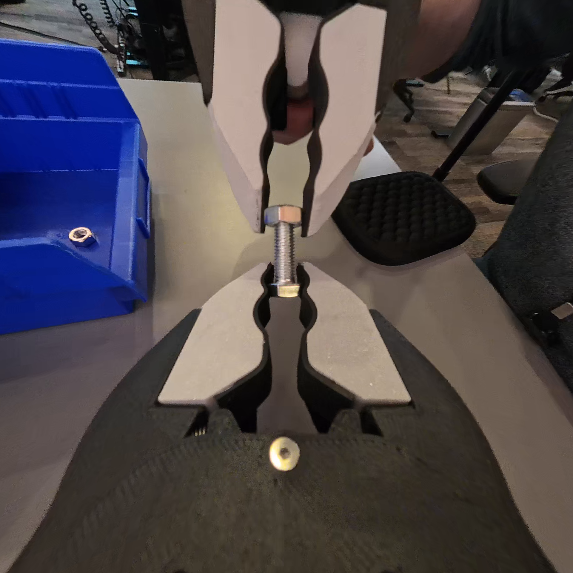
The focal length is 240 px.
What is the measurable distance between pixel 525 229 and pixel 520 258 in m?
0.029

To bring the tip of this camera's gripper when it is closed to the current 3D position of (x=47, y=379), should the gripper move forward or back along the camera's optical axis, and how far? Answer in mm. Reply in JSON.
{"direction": "forward", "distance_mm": 21}

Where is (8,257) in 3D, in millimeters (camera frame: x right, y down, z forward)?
(-122, -13, 105)

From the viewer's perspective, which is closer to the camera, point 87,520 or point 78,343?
point 87,520

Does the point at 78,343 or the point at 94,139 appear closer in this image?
the point at 78,343

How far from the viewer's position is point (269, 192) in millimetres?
110

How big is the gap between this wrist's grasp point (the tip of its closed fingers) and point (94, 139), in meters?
0.260

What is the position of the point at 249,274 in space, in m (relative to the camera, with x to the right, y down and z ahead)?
(-0.017, -0.006, 0.114)

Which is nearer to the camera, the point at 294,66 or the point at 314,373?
the point at 314,373

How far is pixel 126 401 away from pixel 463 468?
80 mm

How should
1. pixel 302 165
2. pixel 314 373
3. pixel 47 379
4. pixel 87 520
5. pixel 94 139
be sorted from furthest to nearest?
pixel 302 165 > pixel 94 139 > pixel 47 379 > pixel 314 373 > pixel 87 520

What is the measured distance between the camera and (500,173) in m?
0.347

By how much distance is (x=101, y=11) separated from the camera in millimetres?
2241

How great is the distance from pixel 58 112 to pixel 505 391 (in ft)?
1.562

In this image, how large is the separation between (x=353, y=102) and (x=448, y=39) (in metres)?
0.237

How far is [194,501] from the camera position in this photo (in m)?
0.043

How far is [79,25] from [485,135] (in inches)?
141.26

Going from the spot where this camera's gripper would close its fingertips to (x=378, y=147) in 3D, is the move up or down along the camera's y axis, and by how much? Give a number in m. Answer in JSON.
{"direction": "up", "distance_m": 0.215}

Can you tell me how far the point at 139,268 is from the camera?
17.2cm

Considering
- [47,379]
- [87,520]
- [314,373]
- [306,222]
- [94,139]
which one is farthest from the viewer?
[94,139]

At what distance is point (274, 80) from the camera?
105 millimetres

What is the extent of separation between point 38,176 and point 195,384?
329 mm

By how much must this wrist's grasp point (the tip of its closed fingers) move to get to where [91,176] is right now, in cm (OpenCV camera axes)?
(-21.2, -10.9, 11.9)

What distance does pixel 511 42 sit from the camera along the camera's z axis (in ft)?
0.749

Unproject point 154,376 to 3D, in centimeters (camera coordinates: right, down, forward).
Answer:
(-3.7, 2.5, 6.8)

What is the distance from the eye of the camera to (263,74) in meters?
0.098

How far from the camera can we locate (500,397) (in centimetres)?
20.6
